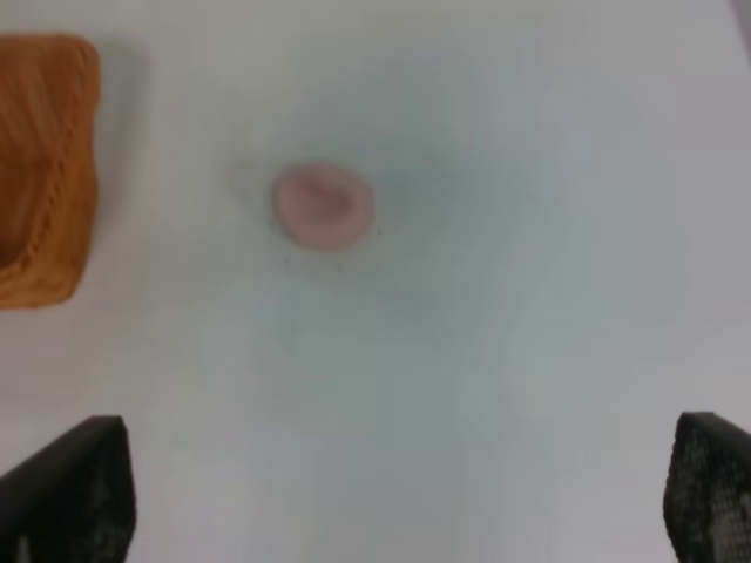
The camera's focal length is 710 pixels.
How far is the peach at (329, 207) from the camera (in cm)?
47.1
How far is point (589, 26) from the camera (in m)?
0.567
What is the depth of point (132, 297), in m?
0.468
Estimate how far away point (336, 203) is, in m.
0.468
